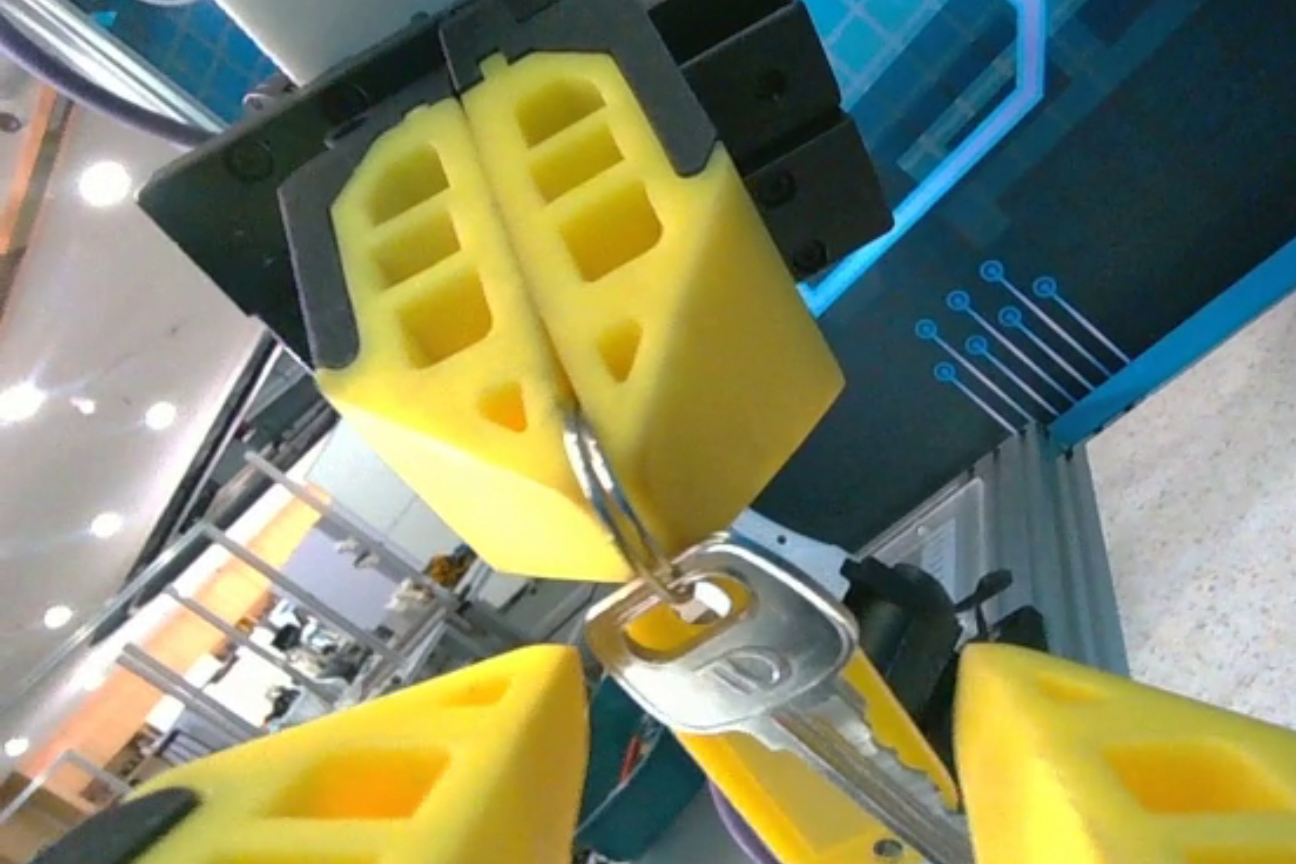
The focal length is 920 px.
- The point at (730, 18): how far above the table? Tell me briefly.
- It's 36.2 cm up.
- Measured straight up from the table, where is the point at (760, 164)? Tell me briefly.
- It's 34.3 cm up.
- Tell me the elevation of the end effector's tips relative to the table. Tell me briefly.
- The tips are 31.1 cm up.
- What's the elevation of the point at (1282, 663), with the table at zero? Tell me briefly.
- Its height is 0.0 cm.
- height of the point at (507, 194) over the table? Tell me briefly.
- It's 36.4 cm up.
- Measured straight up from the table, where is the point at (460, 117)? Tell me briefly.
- Its height is 37.6 cm.
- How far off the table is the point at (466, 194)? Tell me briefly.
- Its height is 36.8 cm.
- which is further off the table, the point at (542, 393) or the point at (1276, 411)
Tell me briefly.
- The point at (542, 393) is higher.
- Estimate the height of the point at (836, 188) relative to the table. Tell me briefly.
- It's 33.0 cm up.
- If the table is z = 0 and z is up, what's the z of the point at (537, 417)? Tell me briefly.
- Its height is 34.7 cm.
